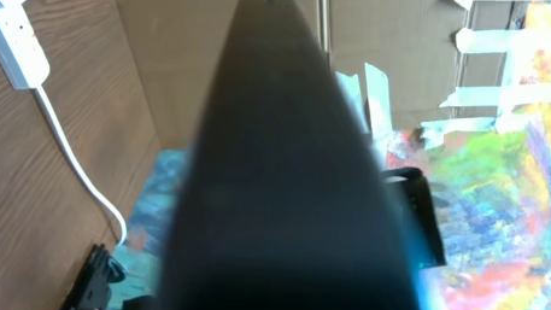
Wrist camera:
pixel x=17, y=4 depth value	47.8 cm
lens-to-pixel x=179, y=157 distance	104.6 cm
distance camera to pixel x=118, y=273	66.7 cm
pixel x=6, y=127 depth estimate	47.3 cm
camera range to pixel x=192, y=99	95.0 cm
